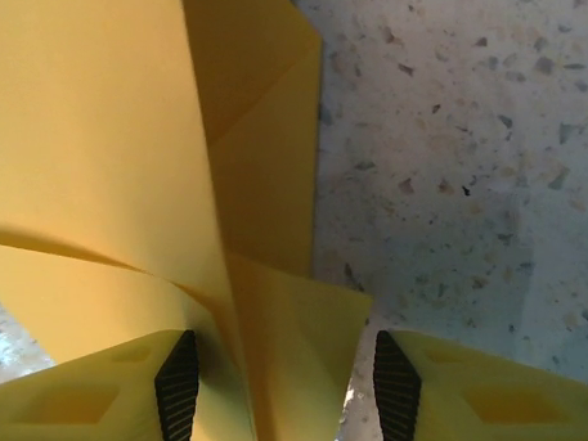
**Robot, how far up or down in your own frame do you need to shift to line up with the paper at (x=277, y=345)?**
Up 0.004m.

